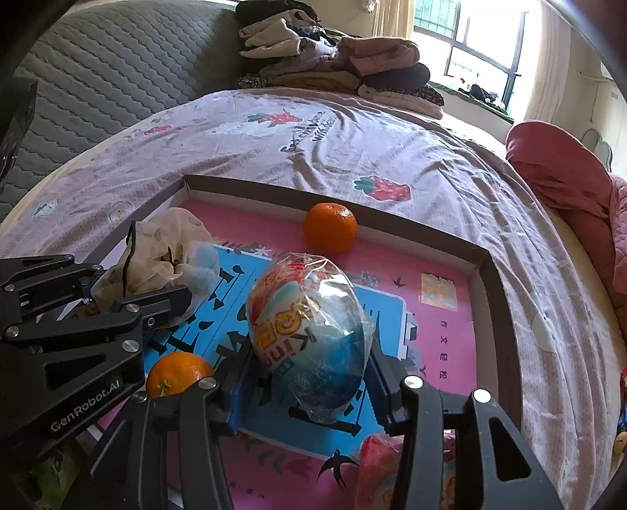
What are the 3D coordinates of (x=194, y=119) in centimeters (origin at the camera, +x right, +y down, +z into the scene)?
(-26.0, -34.4, 40.7)

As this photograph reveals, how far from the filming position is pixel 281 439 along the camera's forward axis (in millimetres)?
97

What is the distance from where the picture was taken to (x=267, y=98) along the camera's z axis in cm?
54.2

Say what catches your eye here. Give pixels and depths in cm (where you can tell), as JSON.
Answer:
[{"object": "red packet", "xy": [378, 467]}, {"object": "cellophane-wrapped toy egg", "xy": [309, 334], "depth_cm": 8.1}]

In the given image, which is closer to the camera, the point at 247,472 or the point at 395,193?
the point at 247,472

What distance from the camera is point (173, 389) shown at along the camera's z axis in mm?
79

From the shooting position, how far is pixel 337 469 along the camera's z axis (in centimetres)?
8.7

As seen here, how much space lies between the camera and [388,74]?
0.69 meters

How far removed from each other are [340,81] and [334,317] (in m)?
1.13

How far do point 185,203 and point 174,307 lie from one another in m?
0.14

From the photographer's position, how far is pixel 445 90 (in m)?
1.62

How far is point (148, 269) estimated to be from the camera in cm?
10.3

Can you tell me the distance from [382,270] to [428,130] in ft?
1.77

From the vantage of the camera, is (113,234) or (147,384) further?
(113,234)

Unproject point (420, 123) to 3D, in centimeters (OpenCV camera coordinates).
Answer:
(29.3, -40.4, 50.4)

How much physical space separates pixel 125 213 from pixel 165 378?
212 mm

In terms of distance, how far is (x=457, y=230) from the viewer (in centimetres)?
23.1

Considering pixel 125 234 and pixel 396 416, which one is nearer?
pixel 396 416
